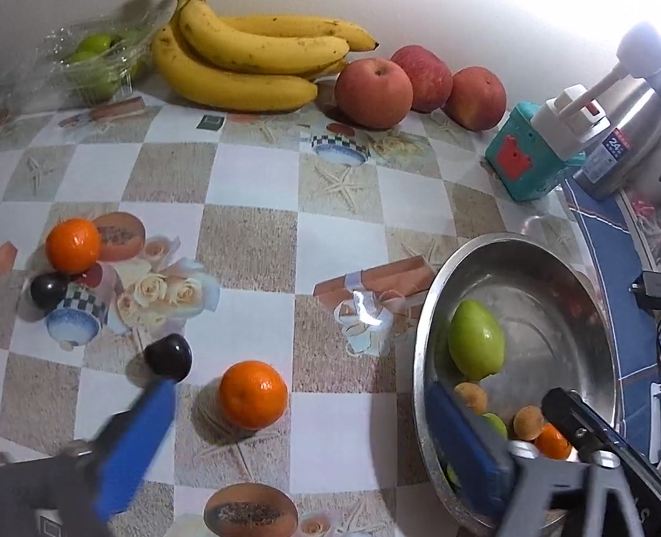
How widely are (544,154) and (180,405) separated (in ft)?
1.180

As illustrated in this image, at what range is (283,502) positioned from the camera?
0.154 metres

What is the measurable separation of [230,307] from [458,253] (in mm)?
155

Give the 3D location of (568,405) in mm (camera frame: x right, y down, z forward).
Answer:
(137, 73, 141)

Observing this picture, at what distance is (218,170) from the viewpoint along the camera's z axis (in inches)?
9.28

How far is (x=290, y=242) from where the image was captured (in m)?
0.224

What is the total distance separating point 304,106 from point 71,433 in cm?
33.2

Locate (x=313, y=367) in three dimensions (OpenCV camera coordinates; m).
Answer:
(-0.009, 0.059, 0.194)

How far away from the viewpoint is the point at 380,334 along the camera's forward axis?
213 mm

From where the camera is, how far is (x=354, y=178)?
26.4cm

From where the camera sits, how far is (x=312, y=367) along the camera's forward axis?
7.64 inches

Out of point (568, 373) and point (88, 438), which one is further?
point (568, 373)

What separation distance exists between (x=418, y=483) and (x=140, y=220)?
0.259 metres

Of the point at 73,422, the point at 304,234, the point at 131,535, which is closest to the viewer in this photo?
the point at 131,535

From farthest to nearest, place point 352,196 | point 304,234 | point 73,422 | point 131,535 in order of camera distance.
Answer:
point 352,196 > point 304,234 > point 73,422 > point 131,535

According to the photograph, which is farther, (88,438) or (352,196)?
(352,196)

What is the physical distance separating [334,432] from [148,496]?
118 mm

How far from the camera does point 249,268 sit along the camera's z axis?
0.692 ft

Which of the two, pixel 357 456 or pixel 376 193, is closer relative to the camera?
pixel 357 456

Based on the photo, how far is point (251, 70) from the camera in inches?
9.84

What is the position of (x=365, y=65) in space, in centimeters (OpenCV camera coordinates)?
(3.6, -18.5, 26.3)

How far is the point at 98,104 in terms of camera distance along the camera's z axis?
0.251 metres

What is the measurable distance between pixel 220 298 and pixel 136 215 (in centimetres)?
9.1
